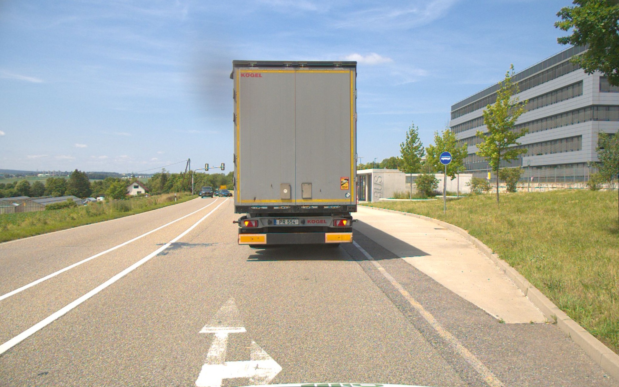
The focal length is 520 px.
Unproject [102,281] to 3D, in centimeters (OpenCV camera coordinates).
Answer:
(-351, 143, 862)

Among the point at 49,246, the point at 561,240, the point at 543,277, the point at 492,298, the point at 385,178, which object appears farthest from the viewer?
the point at 385,178

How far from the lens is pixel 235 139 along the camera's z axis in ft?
33.0

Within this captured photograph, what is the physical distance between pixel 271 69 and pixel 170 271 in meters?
4.21

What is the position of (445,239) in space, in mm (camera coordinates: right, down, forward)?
(3924, 1396, 15600)

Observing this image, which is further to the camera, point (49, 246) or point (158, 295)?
point (49, 246)

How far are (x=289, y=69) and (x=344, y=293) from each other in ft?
15.8

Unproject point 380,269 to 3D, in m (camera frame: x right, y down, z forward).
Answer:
(1.26, 1.45, 9.94)

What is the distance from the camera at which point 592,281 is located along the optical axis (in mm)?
7479

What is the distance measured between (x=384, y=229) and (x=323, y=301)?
12120 mm

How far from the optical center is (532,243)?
11.6 metres

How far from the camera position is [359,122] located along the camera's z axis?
1057 cm

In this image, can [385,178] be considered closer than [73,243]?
No

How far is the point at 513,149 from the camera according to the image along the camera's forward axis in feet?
86.5

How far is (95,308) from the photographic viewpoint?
6.59 meters

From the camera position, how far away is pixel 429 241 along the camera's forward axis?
48.4ft

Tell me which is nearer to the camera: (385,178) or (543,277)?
(543,277)

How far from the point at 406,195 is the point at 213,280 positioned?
3746 centimetres

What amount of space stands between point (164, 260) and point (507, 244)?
25.3 ft

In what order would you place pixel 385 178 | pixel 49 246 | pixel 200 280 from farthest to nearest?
1. pixel 385 178
2. pixel 49 246
3. pixel 200 280

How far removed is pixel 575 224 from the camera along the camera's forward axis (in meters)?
14.1

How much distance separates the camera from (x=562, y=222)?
1454 cm

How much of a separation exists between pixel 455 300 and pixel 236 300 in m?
3.03
